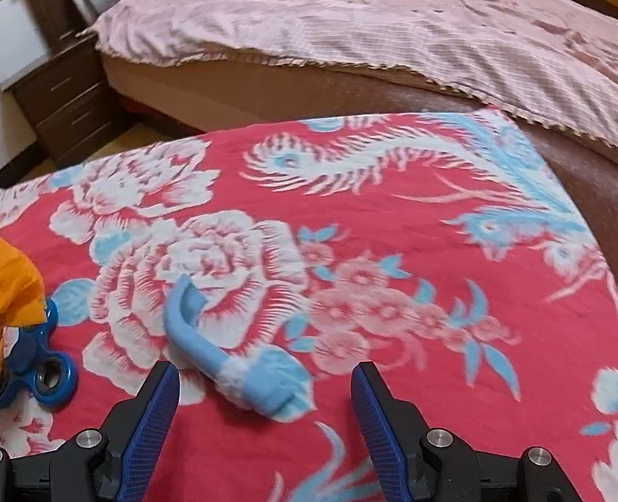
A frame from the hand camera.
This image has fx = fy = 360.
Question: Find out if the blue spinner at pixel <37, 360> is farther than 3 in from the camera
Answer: yes

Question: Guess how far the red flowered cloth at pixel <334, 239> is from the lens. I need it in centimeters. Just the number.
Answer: 17.8

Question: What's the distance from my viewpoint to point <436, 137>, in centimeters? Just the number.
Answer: 22.9

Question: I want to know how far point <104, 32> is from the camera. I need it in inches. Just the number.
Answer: 42.1

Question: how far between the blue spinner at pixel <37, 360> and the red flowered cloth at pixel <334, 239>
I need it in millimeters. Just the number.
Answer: 165

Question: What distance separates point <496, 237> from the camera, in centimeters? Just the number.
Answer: 17.0

